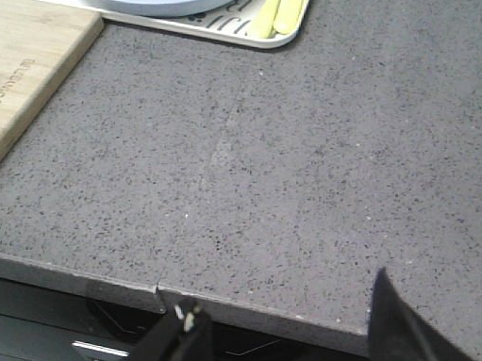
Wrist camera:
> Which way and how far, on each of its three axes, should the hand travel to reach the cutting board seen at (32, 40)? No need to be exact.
left: 232 millimeters, up: 58 millimeters, forward: 357 millimeters
